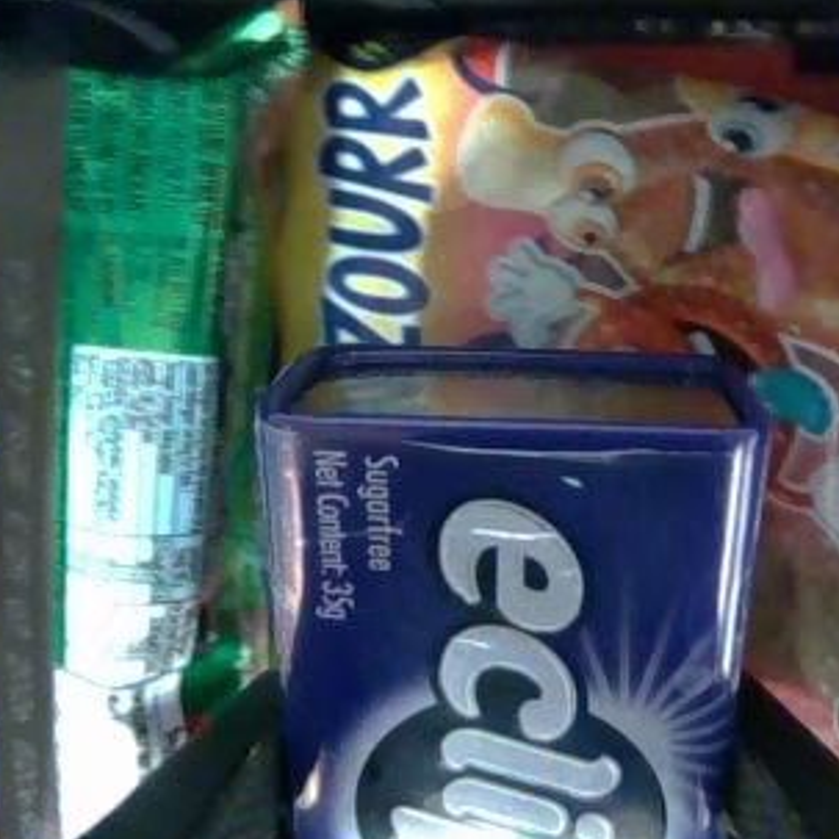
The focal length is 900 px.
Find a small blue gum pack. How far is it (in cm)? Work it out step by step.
Position in the image: (510, 494)
Opposite edges: (278, 623), (743, 623)
Apparent span = 743 - 278 = 465 px
Physical span: about 3.7 cm
Distance from the camera = focal length * physical span / apparent span = 900 * 3.7 / 465 = 7.2 cm
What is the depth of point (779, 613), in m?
0.09
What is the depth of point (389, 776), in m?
0.07
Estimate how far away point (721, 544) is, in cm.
6.8
